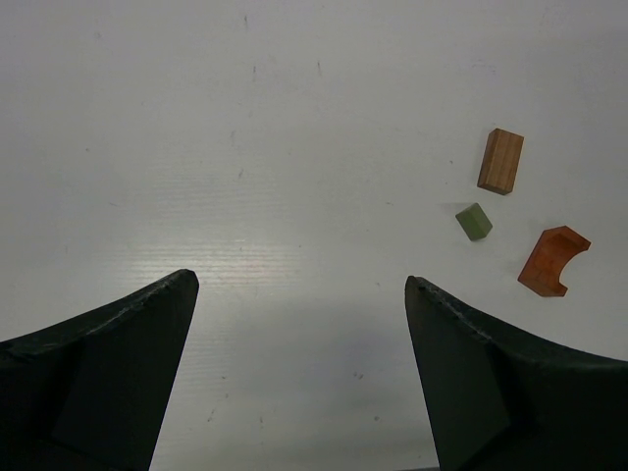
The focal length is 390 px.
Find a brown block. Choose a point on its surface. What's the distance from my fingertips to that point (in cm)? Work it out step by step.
Where the fingertips would meet: pixel (298, 282), depth: about 14.9 cm
Brown block: pixel (504, 146), depth: about 37.3 cm
Ahead = object depth - fingertip depth = 37.3 - 14.9 = 22.4 cm
Right of the fingertips: about 19.2 cm
Down from the fingertips: about -10.7 cm
Total distance = sqrt(ahead^2 + right^2 + down^2) = sqrt(22.4^2 + 19.2^2 + (-10.7)^2) = 31.4 cm
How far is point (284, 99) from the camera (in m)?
0.37
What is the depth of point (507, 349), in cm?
7.6
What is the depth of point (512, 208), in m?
0.38
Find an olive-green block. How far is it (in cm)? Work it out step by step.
Position in the image: (474, 221)
Edges: (466, 208), (484, 237)
Size in the image = sqrt((484 - 466)^2 + (237 - 208)^2) = 34 px
Real size: about 3.2 cm
Depth = focal length * real size / size in the image = 390 * 3.2 / 34 = 36.7 cm
